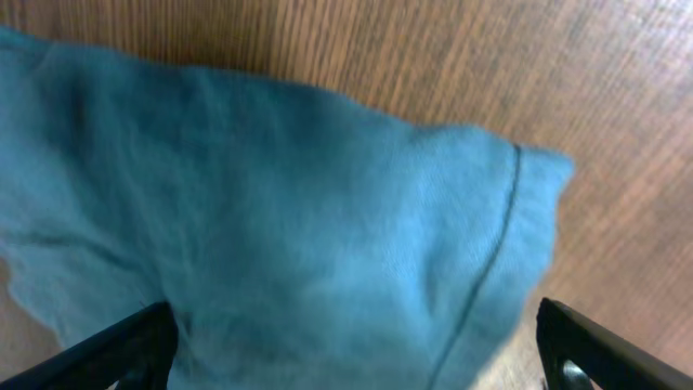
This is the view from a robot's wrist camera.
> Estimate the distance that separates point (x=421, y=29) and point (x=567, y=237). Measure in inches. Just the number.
3
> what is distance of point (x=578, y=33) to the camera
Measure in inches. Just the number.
3
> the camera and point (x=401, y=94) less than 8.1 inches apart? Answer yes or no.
Yes
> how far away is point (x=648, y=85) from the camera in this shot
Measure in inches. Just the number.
3
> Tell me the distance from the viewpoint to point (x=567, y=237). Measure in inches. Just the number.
4
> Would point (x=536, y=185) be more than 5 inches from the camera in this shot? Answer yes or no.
No
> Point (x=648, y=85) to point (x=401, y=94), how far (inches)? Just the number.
2
